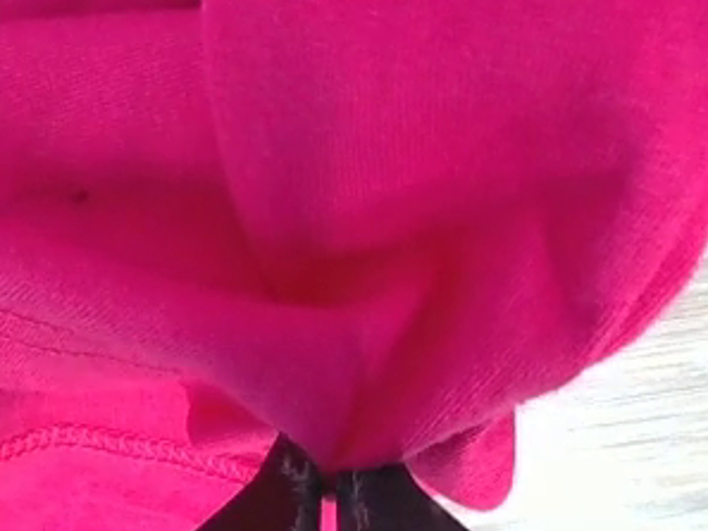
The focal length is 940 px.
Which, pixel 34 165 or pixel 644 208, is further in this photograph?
pixel 34 165

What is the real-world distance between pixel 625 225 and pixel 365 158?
0.102ft

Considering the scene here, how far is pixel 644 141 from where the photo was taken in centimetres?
10.6

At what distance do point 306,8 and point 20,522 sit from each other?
12.6cm

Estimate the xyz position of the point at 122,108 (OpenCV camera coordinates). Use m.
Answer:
(-0.031, -0.021, 0.127)

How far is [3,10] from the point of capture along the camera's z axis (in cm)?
13.1

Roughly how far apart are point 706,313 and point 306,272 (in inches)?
3.27

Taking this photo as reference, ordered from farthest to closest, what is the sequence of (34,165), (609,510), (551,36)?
(609,510) → (34,165) → (551,36)

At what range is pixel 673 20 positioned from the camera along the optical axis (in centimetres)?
10.2

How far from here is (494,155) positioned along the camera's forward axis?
0.111 meters

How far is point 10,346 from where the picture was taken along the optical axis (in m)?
0.142

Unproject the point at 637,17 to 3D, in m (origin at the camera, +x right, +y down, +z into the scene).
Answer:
(0.031, -0.027, 0.102)

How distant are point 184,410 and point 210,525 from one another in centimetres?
7.9

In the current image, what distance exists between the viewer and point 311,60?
4.25 inches

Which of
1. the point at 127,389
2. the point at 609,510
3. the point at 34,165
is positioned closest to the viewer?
the point at 34,165

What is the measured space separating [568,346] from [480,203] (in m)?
0.020

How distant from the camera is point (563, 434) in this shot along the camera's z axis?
0.183 m

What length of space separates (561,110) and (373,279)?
31 mm

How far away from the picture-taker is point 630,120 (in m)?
0.105

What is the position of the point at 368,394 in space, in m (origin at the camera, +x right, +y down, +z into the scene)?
(0.002, 0.016, 0.117)

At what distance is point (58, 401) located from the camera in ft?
0.545

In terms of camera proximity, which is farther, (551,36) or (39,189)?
(39,189)
